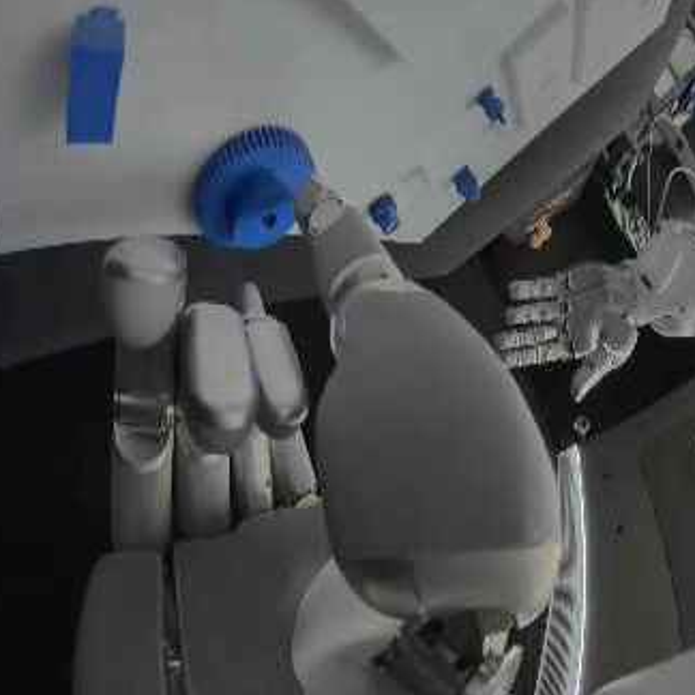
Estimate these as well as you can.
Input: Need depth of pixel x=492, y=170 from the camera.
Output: The camera is 10.8 in from pixel x=492, y=170.
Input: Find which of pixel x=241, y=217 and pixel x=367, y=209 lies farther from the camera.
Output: Pixel x=367, y=209 sits farther back.
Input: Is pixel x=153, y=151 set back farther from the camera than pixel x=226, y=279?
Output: no
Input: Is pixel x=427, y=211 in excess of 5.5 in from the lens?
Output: yes
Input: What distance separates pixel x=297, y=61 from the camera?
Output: Maybe 3.4 in.
